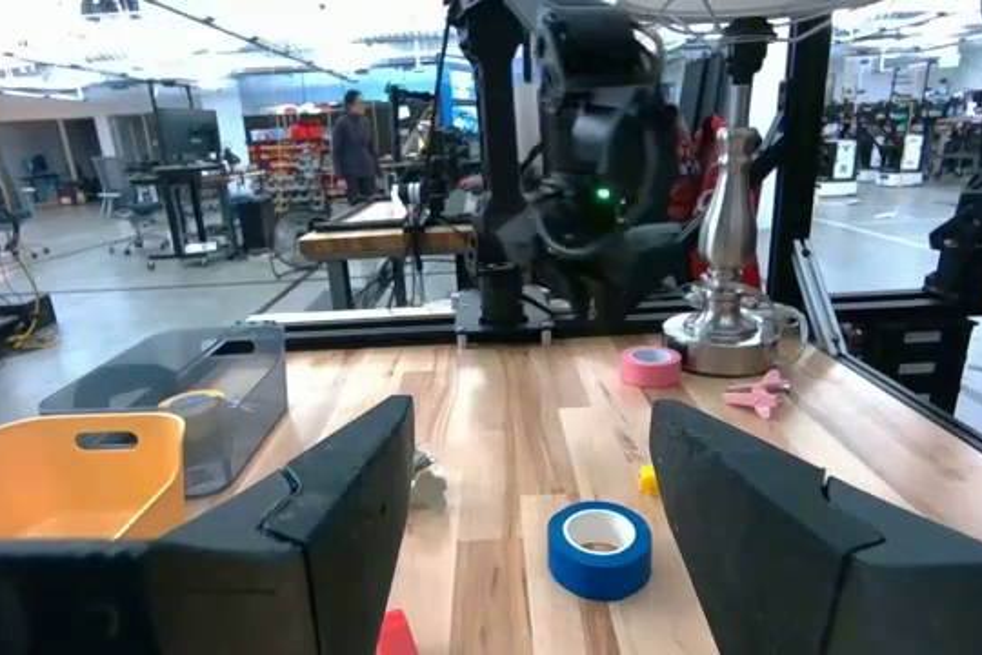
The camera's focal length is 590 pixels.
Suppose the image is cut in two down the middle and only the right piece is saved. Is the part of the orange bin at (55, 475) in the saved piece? No.
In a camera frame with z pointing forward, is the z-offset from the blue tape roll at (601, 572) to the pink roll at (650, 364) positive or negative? Positive.
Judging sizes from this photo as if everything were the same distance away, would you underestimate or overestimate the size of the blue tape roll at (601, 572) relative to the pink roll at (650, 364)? Overestimate.
